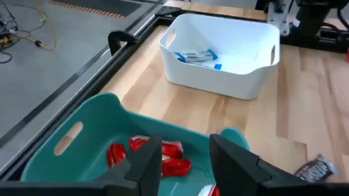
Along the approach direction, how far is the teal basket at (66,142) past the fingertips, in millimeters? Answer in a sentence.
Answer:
Depth-wise, along the approach, the teal basket at (66,142) lies in front of the fingers by 111 mm.
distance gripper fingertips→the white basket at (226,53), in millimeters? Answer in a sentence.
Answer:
The white basket at (226,53) is located 356 mm from the end effector's fingertips.
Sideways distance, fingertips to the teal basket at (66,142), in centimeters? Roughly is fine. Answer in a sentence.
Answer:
I need to move sideways to line up with the teal basket at (66,142), and the move is 14 cm left.
